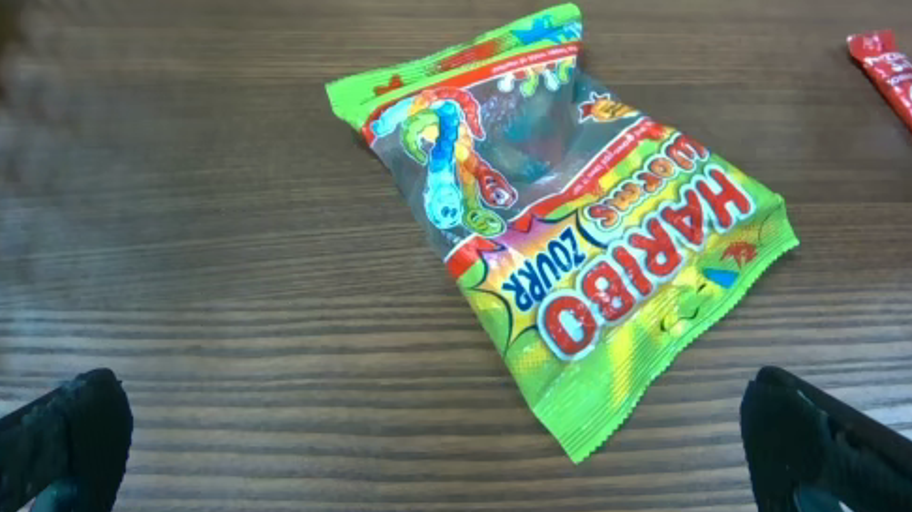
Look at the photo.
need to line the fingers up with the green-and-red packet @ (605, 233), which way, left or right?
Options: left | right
right
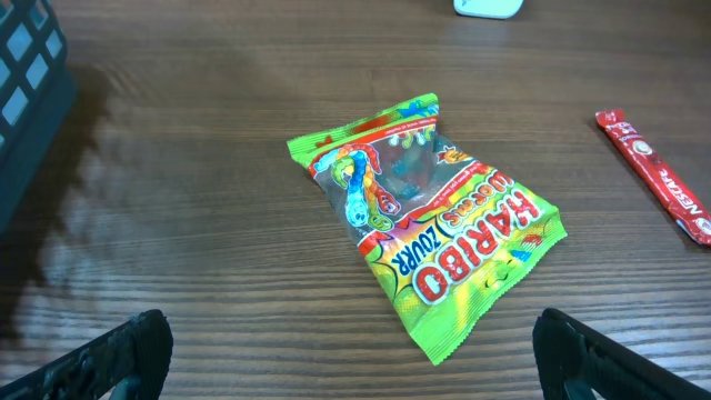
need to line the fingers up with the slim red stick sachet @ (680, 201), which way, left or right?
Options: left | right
right
